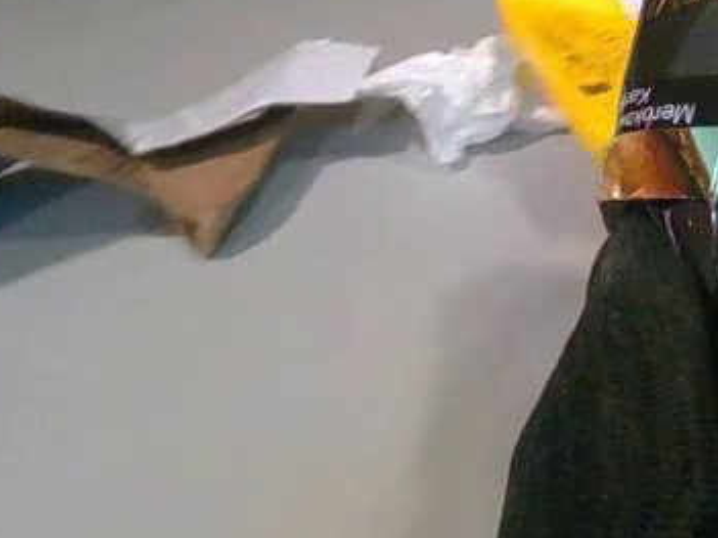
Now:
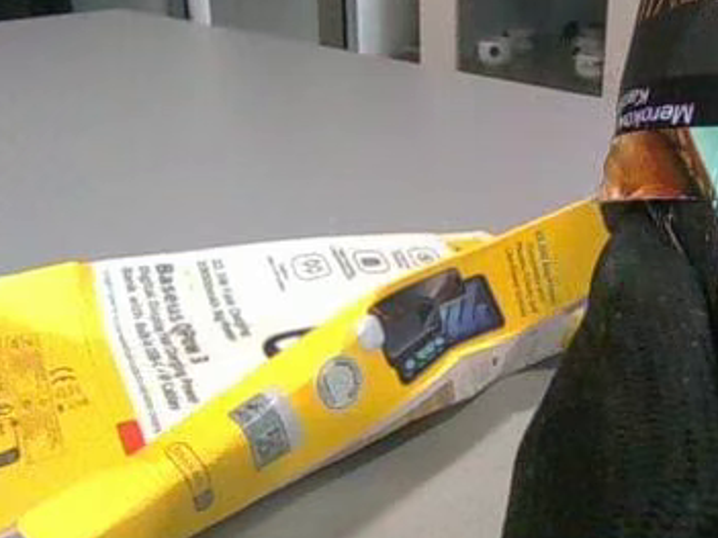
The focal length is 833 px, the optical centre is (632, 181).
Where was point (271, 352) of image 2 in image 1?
out of view
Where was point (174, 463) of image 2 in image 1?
out of view
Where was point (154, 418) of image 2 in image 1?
hidden
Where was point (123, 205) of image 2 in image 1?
out of view
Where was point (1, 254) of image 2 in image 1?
out of view
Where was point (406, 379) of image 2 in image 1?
out of view
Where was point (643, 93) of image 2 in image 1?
on the gripper
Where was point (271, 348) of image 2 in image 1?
out of view
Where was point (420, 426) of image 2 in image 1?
out of view
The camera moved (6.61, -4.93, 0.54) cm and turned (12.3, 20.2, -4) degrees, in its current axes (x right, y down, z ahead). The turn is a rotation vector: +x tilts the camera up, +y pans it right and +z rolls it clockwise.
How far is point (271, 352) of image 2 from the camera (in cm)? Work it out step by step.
In image 1: out of view, so can't triangulate
Estimated depth ≈ 26.8 cm
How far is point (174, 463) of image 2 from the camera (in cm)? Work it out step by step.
In image 1: out of view, so can't triangulate
Estimated depth ≈ 19.8 cm
